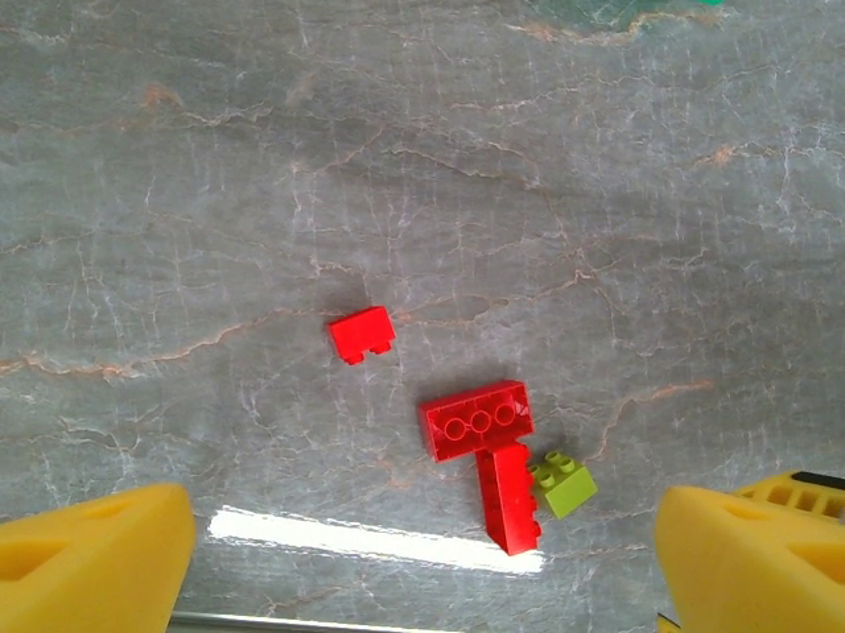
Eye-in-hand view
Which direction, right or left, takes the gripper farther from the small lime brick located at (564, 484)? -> Left.
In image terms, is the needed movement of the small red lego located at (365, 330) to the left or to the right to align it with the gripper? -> Right.
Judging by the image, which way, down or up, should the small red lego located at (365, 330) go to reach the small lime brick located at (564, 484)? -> Down.
